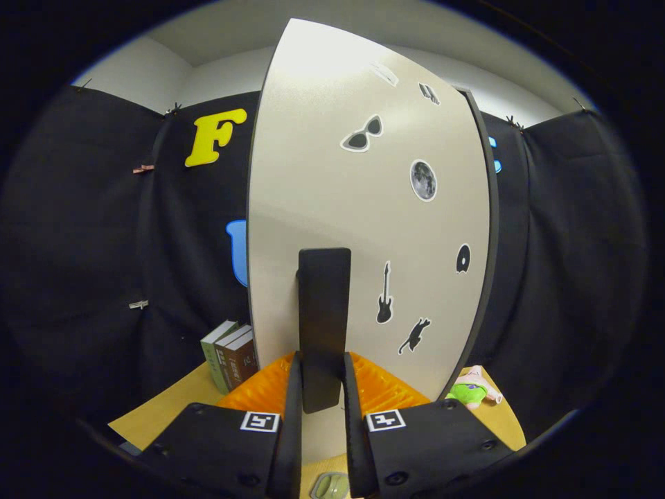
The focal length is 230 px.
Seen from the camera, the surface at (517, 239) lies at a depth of 75 cm.
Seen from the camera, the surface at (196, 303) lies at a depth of 80 cm.
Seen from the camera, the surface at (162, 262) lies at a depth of 78 cm.
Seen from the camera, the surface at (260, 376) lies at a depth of 10 cm.
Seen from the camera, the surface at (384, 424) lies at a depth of 6 cm.
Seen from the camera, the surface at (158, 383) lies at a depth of 66 cm.
